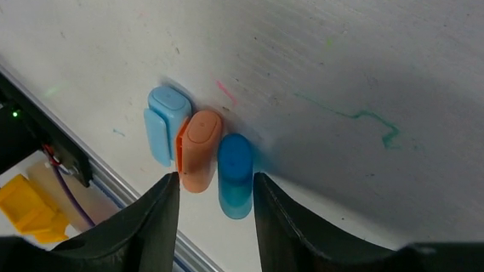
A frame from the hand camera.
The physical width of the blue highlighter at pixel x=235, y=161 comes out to 15 mm.
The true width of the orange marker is 19 mm.
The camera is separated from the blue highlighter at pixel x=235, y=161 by 145 mm.
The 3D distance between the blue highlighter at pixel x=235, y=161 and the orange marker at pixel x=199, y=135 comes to 19 mm.
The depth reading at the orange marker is 146 mm.
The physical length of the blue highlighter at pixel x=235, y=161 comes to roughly 41 mm.
